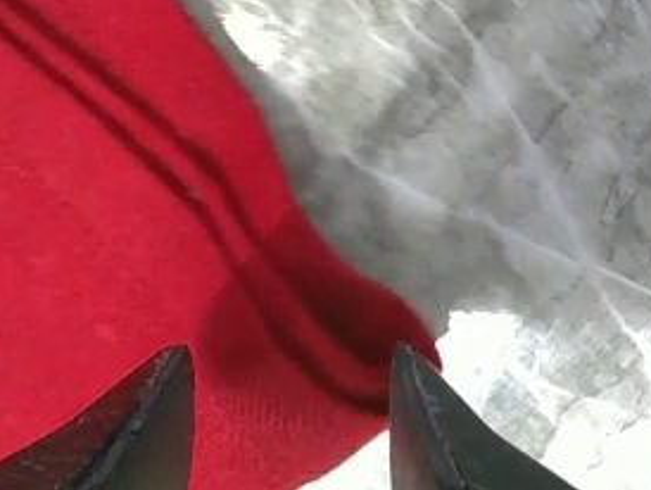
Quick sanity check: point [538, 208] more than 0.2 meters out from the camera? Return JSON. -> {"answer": false}
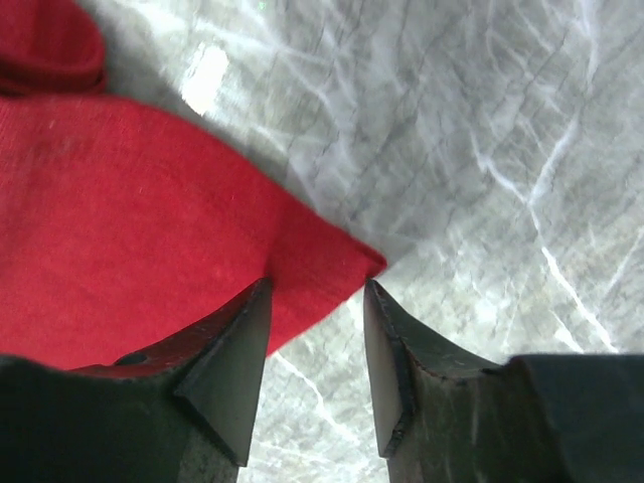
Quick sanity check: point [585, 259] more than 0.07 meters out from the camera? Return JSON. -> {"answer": true}
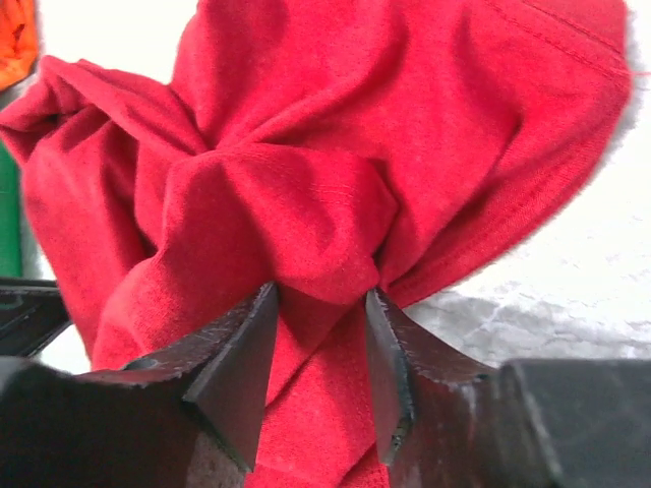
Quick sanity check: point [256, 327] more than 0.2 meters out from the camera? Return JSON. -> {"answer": false}
